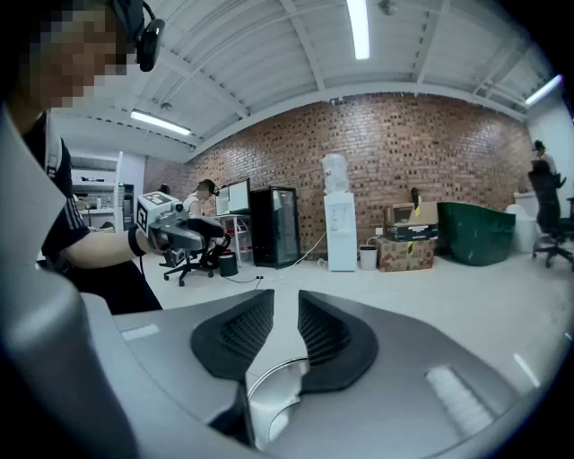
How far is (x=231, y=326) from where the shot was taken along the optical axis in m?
0.07

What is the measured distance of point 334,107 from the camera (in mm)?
1614

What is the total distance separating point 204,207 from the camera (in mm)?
2639

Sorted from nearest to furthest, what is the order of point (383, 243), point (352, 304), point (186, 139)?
1. point (352, 304)
2. point (383, 243)
3. point (186, 139)

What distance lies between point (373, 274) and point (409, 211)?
29.54 inches

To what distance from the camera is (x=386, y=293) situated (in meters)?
0.83

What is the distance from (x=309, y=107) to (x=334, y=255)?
225.5 centimetres

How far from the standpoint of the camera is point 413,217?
3.546 feet

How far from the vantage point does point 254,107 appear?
208.6 cm

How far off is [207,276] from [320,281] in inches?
52.23

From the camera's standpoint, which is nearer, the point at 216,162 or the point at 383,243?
the point at 383,243

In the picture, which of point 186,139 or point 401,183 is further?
point 186,139

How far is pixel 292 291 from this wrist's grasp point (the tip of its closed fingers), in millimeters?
1115

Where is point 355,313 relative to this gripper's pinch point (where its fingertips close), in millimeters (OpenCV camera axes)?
(46, -2, -42)

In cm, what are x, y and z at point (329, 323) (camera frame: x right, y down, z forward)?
(2.6, 6.0, 7.0)

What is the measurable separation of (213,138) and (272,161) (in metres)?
1.84

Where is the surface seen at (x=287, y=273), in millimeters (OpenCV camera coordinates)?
(-2, 567, 1503)

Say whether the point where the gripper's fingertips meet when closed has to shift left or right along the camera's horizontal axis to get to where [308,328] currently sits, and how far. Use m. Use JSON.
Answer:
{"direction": "right", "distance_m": 0.023}

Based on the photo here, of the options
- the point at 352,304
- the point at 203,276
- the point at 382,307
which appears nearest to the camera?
the point at 352,304

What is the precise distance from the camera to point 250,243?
2.08m

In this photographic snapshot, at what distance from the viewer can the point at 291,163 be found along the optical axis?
1.94 metres

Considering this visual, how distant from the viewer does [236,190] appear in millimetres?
1837

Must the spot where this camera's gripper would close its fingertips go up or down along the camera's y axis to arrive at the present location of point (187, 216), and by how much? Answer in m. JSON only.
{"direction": "up", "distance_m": 0.071}

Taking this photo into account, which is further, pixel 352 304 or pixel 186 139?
pixel 186 139

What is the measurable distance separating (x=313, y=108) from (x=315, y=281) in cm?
244.3

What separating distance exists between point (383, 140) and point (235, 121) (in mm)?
2746

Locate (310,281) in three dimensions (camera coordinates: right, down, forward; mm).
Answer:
(223, 554, 1239)
